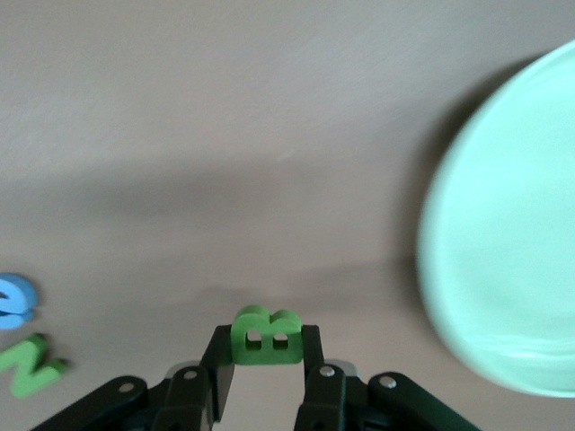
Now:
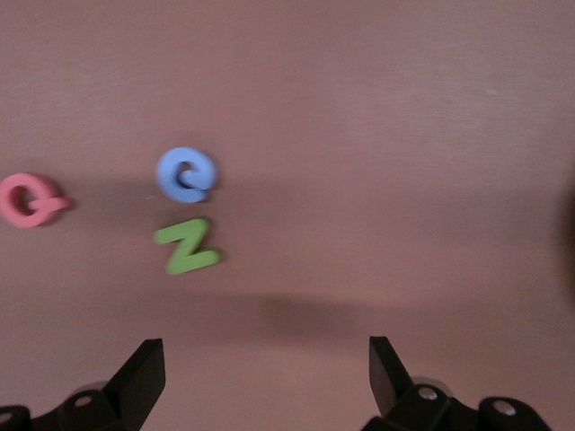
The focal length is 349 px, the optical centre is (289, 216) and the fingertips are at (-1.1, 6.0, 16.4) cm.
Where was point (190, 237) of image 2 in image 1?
[25, 359]
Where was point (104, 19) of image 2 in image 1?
out of view
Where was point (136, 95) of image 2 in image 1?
out of view
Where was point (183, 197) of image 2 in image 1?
[2, 324]
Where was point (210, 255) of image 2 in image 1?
[52, 372]
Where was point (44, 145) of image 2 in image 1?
out of view
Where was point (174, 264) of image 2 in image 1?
[19, 388]
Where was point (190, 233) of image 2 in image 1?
[24, 356]
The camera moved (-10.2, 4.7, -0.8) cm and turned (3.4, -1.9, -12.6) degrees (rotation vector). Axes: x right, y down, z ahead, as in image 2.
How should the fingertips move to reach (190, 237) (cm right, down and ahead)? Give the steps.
Same point in image 1: (25, 359)
Lens distortion: small
Corrected for the turn = (25, 359) rotated by (-3.4, 1.9, 12.6) degrees = (11, 319)
Parallax in x = 11 − 190 = -179 px
Pixels from centre = 11 − 289 = -278 px
Depth = (focal length × move right − pixels from centre × move ahead) ÷ parallax = (349 × (-10.2) − (-278) × (-0.8)) ÷ (-179) = (-3559.8 − 222.4) ÷ (-179) = -3782.2 ÷ (-179) = 21.1 cm
Right of the camera = (x − centre x) × depth ÷ focal length = (190 − 289) × 21.1 ÷ 349 = -6.0 cm
Down from the camera = (y − centre y) × depth ÷ focal length = (237 − 216) × 21.1 ÷ 349 = 1.3 cm
Offset = (right, down, depth) − fingertips = (-6.0, 1.3, 21.1) − (-1.1, 6.0, 16.4) = (-4.9, -4.7, 4.7) cm
Between the fingers? no
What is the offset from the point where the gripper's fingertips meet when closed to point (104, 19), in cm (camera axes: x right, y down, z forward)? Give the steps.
Same point in image 1: out of view, so can't triangulate
Depth ≈ 19.4 cm
Right of the camera ≈ -10.4 cm
Down from the camera ≈ -11.2 cm
Offset = (right, down, depth) − fingertips = (-10.4, -11.2, 19.4) − (-1.1, 6.0, 16.4) = (-9.3, -17.2, 3.0) cm
Between the fingers? no
